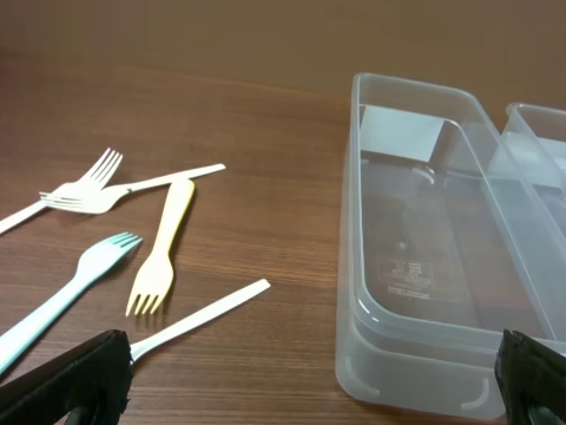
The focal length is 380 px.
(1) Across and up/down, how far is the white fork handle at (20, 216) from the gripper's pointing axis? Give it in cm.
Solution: Move 24.3 cm left and 6.7 cm down.
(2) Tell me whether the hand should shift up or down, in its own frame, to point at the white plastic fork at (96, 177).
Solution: It's down in the gripper's frame.
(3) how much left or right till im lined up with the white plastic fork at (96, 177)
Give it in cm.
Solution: Close to 20.6 cm left.
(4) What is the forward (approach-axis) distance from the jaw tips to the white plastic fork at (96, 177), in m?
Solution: It's 0.265 m.
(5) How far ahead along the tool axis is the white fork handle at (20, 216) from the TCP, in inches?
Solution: It's 8.2 in.
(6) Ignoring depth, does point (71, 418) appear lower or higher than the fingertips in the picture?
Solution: Point (71, 418) is lower in the picture.
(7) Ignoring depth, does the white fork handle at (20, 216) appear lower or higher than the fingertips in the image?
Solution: In the image, the white fork handle at (20, 216) appears higher than the fingertips.
